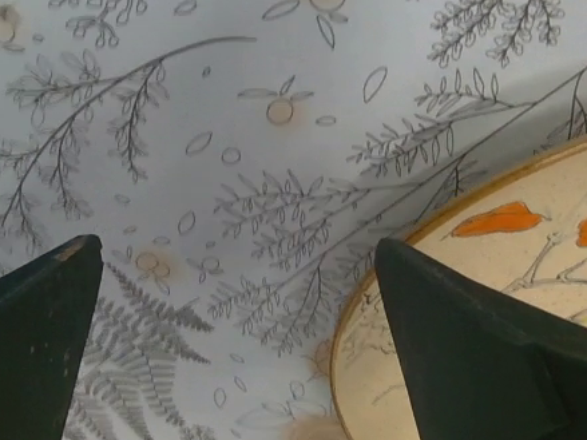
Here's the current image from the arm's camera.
**Question:** If the goal is to get the tan plate at (578,232) nearer the photo's vertical midline, should I tap its right or left side?
**Answer:** right

**Question:** Should a person facing the camera turn right to look at the tan plate at (578,232)?
**Answer:** no

